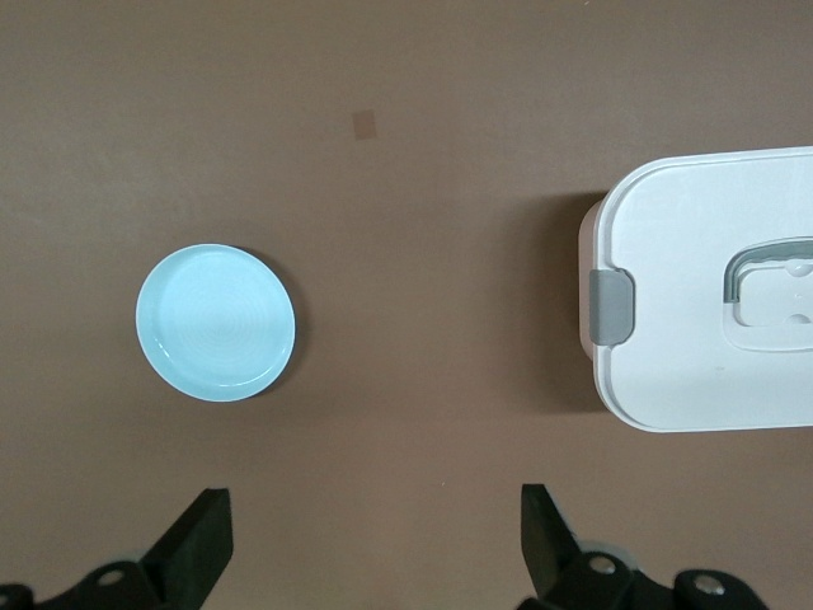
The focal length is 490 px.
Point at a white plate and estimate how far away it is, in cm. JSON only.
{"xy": [216, 327], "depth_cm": 58.1}
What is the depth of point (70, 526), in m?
0.64
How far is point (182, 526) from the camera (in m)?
0.12
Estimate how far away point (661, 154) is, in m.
0.54
